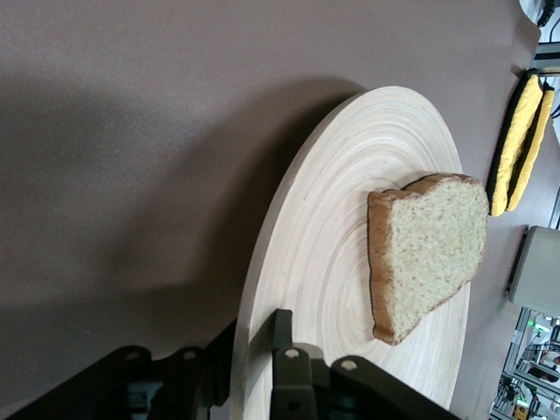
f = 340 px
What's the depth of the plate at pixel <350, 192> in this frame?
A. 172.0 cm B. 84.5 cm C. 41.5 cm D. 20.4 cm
D
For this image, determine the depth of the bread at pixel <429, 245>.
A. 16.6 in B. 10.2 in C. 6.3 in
B
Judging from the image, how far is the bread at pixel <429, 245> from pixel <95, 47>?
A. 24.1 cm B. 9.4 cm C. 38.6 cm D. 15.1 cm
A
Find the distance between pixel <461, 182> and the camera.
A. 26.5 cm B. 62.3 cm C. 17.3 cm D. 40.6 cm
A
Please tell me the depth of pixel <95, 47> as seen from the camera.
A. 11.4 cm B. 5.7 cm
A
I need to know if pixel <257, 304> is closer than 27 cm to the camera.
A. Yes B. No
A
